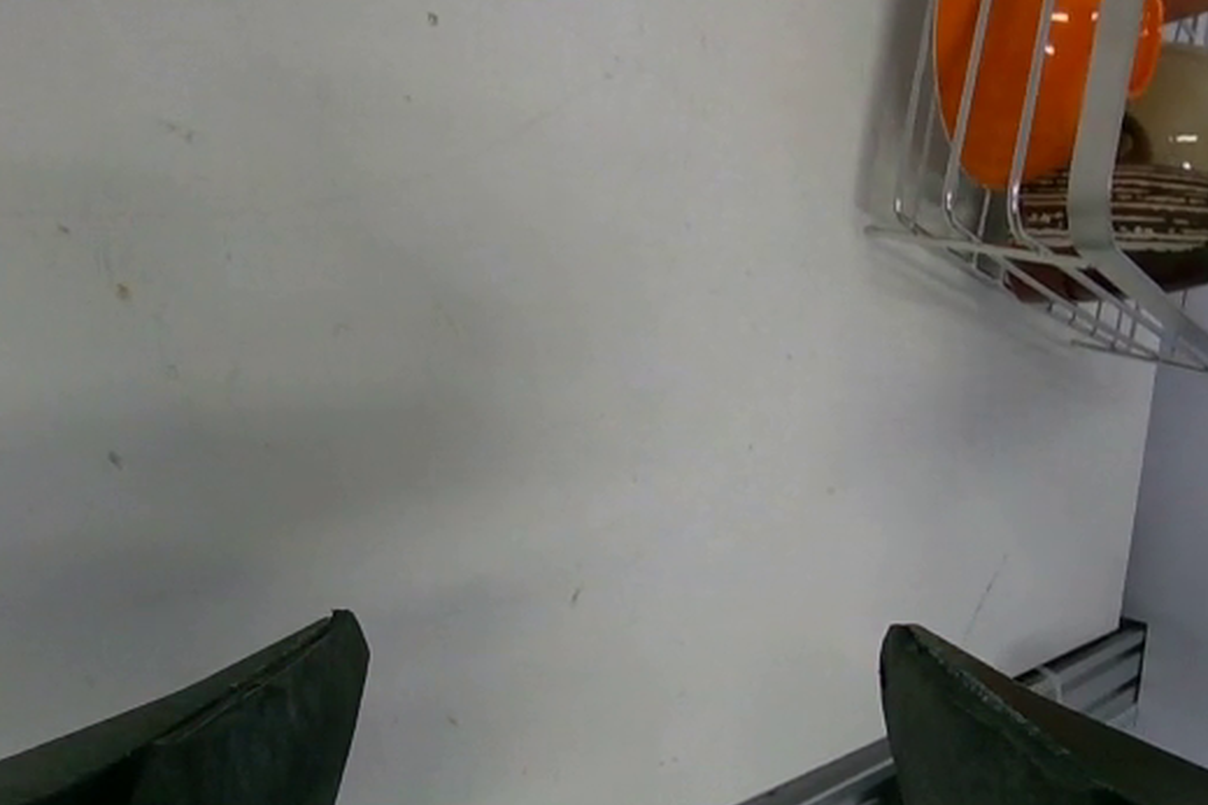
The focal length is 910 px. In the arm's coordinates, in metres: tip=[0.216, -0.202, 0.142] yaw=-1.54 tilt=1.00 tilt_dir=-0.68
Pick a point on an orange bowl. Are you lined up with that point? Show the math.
Orange bowl: at (1002, 82)
Where the gripper would land if lowered straight down: (284, 526)
Gap right in the picture ≈ 0.264 m
Gap up in the picture ≈ 0.152 m
Picture right, in the arm's axes = (cos(yaw), sin(yaw)) = (cos(-1.54), sin(-1.54)) = (0.031, -1.000)
Picture up, in the arm's axes = (-sin(yaw), cos(yaw)) = (1.000, 0.031)
Move = gap right * picture right + gap up * picture up = 0.264 * (0.031, -1.000) + 0.152 * (1.000, 0.031) = (0.160, -0.259) m
Goal = tip + move = (0.216, -0.202) + (0.160, -0.259) = (0.376, -0.461) m
Distance to move = sqrt(0.160^2 + (-0.259)^2) = 0.304 m
Lined up (within 0.02 m)? 0.304 >= 0.02, so no
